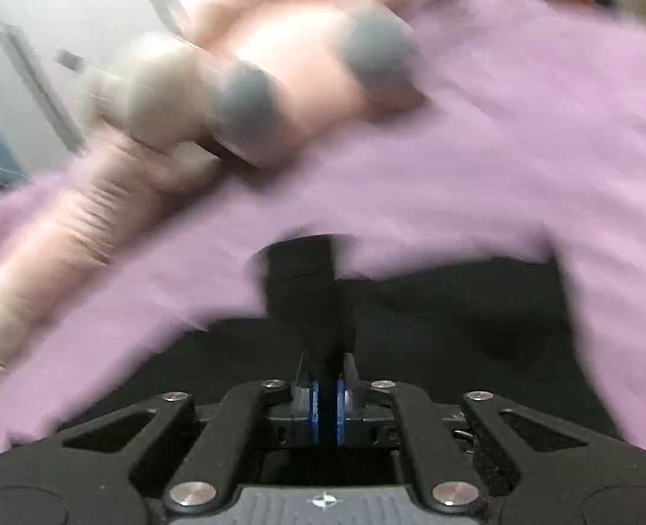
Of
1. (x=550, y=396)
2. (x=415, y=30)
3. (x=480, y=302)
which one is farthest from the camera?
(x=415, y=30)

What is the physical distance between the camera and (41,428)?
37.6 centimetres

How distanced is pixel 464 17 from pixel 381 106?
1.345 ft

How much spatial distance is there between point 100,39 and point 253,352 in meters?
2.114

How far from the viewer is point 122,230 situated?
615 millimetres

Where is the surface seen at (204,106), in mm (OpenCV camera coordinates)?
(-167, -219, 586)

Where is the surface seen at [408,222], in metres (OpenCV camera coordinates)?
(0.069, -0.032, 0.354)

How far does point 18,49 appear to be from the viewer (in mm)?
1720

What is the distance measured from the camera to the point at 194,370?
12.68 inches

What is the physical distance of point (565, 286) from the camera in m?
0.220

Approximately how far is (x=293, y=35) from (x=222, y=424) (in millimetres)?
586

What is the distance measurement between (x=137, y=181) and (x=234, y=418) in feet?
1.914

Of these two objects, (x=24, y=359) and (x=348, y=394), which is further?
(x=24, y=359)

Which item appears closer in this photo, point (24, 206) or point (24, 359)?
point (24, 359)

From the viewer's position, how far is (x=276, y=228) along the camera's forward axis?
1.510 feet

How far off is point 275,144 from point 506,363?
1.397 ft

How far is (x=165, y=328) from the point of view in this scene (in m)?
0.413

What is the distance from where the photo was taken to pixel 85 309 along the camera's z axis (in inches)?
22.05

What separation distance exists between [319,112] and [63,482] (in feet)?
1.759

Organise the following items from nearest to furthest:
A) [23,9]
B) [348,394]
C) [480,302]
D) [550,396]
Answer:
[348,394], [550,396], [480,302], [23,9]

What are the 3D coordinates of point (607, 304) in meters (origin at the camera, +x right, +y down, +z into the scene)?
(0.156, 0.023, 0.208)

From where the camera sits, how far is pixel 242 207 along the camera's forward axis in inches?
21.62
